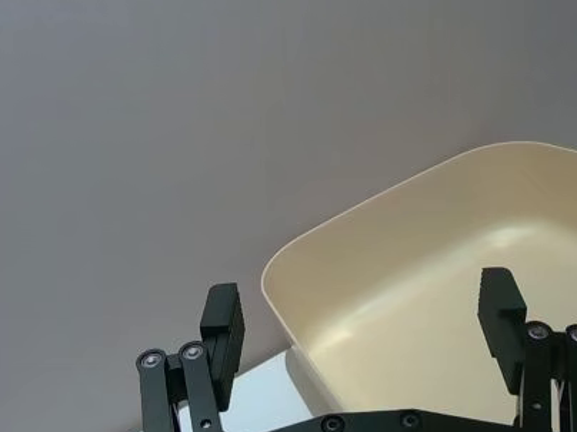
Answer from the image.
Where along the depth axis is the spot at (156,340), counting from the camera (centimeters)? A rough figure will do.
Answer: Around 38 cm.
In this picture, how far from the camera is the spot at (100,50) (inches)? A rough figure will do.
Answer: Somewhere near 12 in.
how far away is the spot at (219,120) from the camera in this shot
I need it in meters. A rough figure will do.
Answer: The spot at (219,120) sits about 0.35 m away.
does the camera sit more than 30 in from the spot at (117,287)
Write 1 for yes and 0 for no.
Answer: 0
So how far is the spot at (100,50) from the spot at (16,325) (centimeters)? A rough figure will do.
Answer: approx 17 cm
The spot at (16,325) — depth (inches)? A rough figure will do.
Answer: About 13 in.
